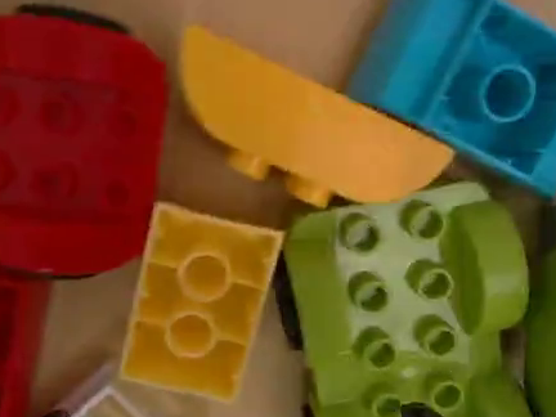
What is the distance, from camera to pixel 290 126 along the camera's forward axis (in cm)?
11.3

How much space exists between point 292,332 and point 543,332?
6.5 cm

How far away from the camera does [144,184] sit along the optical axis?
12.2 cm

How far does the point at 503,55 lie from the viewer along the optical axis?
0.429 feet

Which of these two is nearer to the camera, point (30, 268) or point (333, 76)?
point (30, 268)

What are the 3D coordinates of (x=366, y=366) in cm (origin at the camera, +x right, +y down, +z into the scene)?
(2.3, 4.1, 13.1)

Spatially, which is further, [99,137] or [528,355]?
[528,355]

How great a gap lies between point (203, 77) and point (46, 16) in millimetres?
38

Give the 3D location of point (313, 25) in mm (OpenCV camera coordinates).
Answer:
(9, -49, 140)

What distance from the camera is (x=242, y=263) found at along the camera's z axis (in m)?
0.125

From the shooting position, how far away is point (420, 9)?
0.125 meters

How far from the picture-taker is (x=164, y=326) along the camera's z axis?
0.409 feet

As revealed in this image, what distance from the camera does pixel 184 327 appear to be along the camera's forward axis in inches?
5.04

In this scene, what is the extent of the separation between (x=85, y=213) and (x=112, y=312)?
0.140 feet

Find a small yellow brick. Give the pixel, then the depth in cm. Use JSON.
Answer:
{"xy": [202, 301], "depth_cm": 12.5}

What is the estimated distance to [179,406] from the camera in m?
0.154

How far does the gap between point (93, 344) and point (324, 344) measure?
0.072m
